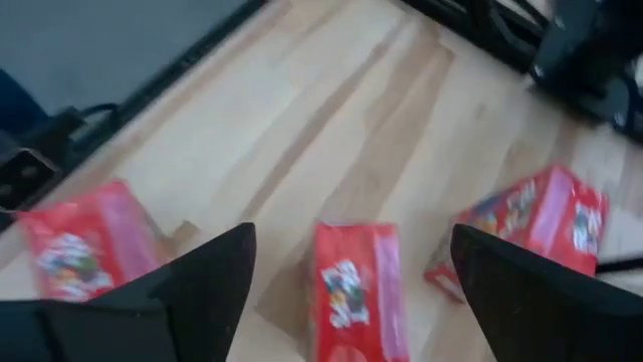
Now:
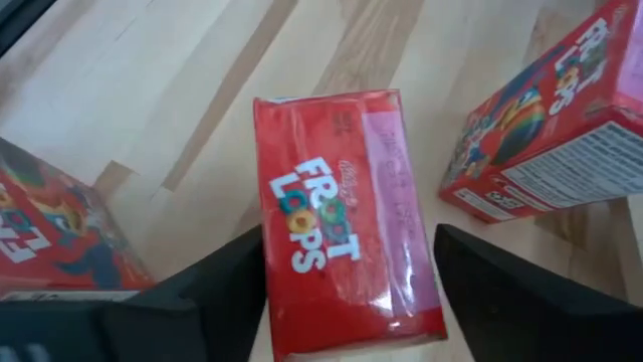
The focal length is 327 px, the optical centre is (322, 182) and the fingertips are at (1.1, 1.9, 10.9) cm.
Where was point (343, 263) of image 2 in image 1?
[362, 326]
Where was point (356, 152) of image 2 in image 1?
[370, 260]
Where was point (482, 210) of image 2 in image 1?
[454, 293]
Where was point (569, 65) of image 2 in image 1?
[513, 205]
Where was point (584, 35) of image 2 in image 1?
[524, 187]
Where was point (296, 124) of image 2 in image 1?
[339, 239]
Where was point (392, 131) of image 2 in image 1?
[391, 250]
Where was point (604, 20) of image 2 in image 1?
[534, 184]
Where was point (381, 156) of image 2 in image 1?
[384, 264]
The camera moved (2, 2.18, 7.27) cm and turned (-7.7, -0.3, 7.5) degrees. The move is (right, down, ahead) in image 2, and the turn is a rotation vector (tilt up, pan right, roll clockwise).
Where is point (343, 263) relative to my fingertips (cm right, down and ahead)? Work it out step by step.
Match in image 1: (362, 326)
Lens distortion: small
With the camera's turn undone = (362, 326) rotated by (7.7, 0.3, -7.5) degrees = (377, 270)
Disparity in x = 377 − 343 = 34 px
Pixels from centre = 377 − 322 = 55 px
Depth = (focal length × move right − pixels from centre × move ahead) / disparity = (327 × 2 − 55 × 7.27) / 34 = (654 − 399.85) / 34 = 254.15 / 34 = 7.5 cm
Right of the camera = (x − centre x) × depth / focal length = (343 − 322) × 7.5 / 327 = 0.5 cm
Down from the camera = (y − centre y) × depth / focal length = (263 − 182) × 7.5 / 327 = 1.9 cm
From the fingertips = (right, down, depth) − fingertips = (0.5, 1.9, 7.5) − (1.1, 1.9, 10.9) = (-0.6, 0.0, -3.4) cm
Would the fingertips close on that exact spot? maybe
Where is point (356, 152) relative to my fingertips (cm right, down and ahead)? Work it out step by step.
Match in image 1: (370, 260)
Lens distortion: small
With the camera's turn undone = (370, 260) rotated by (7.7, 0.3, -7.5) degrees = (377, 208)
Disparity in y = 208 − 152 = 56 px
Pixels from centre = 208 − 182 = 26 px
Depth = (focal length × move down − pixels from centre × move ahead) / disparity = (327 × 2.18 − 26 × 7.27) / 56 = (712.86 − 189.02) / 56 = 523.84 / 56 = 9.4 cm
Right of the camera = (x − centre x) × depth / focal length = (356 − 322) × 9.4 / 327 = 1.0 cm
Down from the camera = (y − centre y) × depth / focal length = (152 − 182) × 9.4 / 327 = -0.9 cm
From the fingertips = (right, down, depth) − fingertips = (1.0, -0.9, 9.4) − (1.1, 1.9, 10.9) = (-0.1, -2.8, -1.5) cm
Would the fingertips close on that exact spot? no
